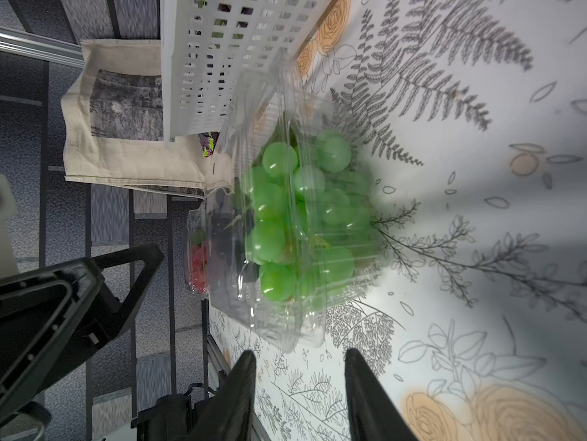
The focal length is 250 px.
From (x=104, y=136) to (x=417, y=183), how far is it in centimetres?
65.8

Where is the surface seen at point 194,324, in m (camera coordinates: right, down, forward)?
(-0.289, 0.286, 0.728)

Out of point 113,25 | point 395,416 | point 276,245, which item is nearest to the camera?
point 395,416

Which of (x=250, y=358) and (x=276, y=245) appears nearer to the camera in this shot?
(x=250, y=358)

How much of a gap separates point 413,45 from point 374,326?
14.2 cm

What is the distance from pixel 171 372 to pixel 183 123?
2.239 feet

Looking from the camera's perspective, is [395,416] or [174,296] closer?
[395,416]

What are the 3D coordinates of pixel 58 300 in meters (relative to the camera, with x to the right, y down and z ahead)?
(-0.126, 0.040, 0.133)

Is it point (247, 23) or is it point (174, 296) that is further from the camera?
point (174, 296)

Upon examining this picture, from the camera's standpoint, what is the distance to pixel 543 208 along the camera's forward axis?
0.080m

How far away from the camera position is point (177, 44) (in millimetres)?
165

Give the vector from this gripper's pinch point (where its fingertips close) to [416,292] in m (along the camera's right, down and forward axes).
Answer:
(0.059, -0.018, 0.027)

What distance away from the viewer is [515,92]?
87 millimetres

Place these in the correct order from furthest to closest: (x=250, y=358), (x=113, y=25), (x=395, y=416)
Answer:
1. (x=113, y=25)
2. (x=250, y=358)
3. (x=395, y=416)

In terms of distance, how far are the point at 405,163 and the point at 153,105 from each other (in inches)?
24.61

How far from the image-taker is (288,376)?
9.87 inches

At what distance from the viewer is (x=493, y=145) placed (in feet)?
0.303

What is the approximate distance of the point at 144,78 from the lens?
595 mm

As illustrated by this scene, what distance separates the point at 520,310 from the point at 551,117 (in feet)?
0.200

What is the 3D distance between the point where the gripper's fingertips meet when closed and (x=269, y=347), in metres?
0.221

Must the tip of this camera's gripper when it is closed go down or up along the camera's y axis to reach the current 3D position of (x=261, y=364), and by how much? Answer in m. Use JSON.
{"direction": "down", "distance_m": 0.122}

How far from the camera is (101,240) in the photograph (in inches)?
25.39

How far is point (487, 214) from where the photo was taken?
9.4 cm

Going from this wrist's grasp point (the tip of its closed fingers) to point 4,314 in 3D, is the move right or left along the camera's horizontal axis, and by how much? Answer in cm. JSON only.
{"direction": "left", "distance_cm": 14.8}

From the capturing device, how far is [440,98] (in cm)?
11.0

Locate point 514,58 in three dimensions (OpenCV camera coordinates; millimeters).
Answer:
(78, -53, 87)
